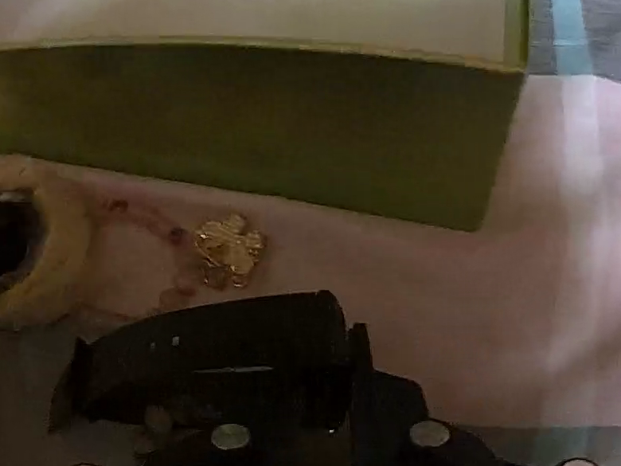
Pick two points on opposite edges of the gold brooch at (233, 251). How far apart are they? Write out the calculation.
Physical span ≈ 2.0 cm
Endpoints: (203, 259), (265, 243)
Span in pixels = √((265 − 203)² + (259 − 243)²) = 64 px
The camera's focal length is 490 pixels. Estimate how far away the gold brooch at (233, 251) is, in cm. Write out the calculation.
Depth = focal length × physical span / span in pixels = 490 × 2.0 / 64 = 15.3 cm
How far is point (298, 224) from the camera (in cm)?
15.6
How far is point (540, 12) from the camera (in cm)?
18.9
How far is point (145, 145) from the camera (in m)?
0.15
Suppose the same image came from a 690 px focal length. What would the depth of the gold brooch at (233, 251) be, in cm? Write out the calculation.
Depth = focal length × physical span / span in pixels = 690 × 2.0 / 64 = 21.6 cm
